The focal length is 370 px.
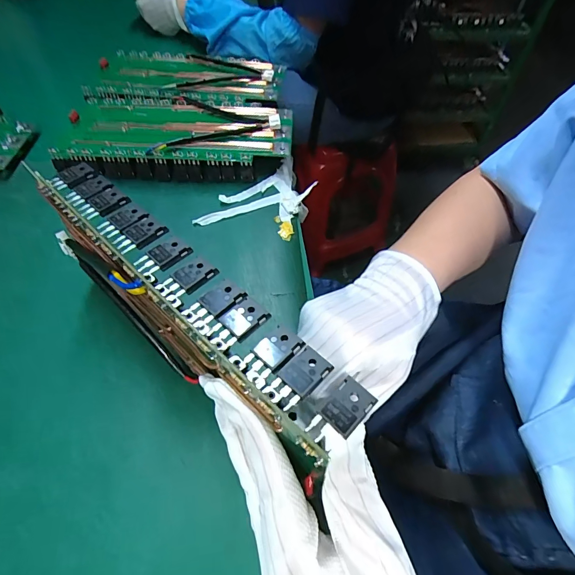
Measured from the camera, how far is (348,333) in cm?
23.8

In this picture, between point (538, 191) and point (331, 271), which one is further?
point (331, 271)

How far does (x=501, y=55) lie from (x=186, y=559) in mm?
1736

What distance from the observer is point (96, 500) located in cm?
24.8

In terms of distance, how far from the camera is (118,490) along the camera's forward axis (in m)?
0.25

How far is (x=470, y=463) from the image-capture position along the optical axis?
319mm

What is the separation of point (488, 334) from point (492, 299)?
96 mm

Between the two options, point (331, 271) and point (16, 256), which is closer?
point (16, 256)

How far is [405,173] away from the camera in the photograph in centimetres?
146.3

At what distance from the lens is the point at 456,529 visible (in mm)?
308

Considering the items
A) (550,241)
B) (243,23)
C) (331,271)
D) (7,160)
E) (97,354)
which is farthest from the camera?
(331,271)

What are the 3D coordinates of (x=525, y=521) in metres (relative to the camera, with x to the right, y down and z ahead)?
(0.177, 0.174, 0.271)

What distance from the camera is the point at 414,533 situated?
0.31 m

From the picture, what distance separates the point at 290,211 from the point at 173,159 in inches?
5.96

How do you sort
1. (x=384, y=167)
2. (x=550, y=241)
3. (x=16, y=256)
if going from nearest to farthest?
1. (x=550, y=241)
2. (x=16, y=256)
3. (x=384, y=167)

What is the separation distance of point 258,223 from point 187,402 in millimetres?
207

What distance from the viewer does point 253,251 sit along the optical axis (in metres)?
0.38

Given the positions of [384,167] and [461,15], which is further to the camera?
[461,15]

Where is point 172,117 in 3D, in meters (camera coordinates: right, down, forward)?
(-0.149, -0.220, 0.473)

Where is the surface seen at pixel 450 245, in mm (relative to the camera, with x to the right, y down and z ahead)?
(137, -35, 307)

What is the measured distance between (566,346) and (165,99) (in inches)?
21.05

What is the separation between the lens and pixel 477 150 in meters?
1.52

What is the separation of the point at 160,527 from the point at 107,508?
0.04 meters
